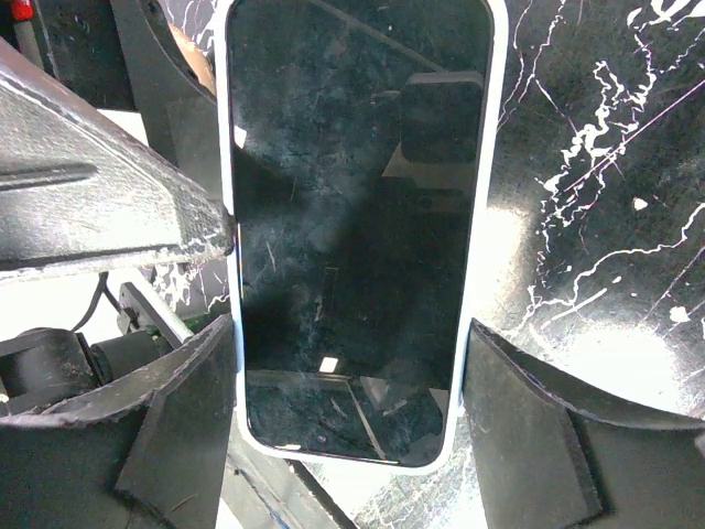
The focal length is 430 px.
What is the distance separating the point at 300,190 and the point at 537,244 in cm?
13.7

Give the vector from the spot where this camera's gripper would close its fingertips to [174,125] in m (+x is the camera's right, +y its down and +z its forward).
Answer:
(-0.079, -0.083, 0.041)

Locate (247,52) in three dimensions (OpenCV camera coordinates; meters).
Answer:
(-0.029, -0.056, 0.112)

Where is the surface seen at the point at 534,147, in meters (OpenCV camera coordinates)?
(0.084, -0.058, 0.204)

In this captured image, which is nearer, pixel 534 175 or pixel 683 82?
pixel 683 82

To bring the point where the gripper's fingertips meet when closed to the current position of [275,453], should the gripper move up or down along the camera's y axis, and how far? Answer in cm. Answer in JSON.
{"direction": "down", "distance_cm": 4.6}

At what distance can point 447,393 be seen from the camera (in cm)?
13.5

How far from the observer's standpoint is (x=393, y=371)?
13.6cm

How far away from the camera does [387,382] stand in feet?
0.450

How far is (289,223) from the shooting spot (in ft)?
0.409

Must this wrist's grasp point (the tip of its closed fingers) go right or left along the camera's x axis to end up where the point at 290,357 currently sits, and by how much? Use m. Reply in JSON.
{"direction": "left", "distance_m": 0.020}

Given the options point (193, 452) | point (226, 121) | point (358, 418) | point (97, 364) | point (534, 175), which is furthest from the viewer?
point (97, 364)

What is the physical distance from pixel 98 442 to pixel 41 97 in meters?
0.078

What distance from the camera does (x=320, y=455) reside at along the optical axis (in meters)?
0.150

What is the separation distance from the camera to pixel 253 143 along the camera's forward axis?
0.119 meters

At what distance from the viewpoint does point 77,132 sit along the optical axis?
0.319ft

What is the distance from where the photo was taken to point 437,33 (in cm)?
10.5

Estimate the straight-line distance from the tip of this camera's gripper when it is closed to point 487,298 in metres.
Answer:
0.108

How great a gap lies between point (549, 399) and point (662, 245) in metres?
0.140

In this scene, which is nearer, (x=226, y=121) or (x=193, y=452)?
(x=193, y=452)

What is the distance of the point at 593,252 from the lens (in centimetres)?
19.5

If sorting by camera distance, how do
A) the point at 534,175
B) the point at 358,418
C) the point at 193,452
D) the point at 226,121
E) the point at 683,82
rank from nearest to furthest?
the point at 193,452
the point at 226,121
the point at 358,418
the point at 683,82
the point at 534,175

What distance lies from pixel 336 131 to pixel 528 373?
0.250ft

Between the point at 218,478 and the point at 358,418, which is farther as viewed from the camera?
the point at 358,418

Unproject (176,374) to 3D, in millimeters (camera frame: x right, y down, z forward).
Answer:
(-39, 23, 94)

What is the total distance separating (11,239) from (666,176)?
0.224 metres

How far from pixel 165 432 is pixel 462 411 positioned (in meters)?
0.200
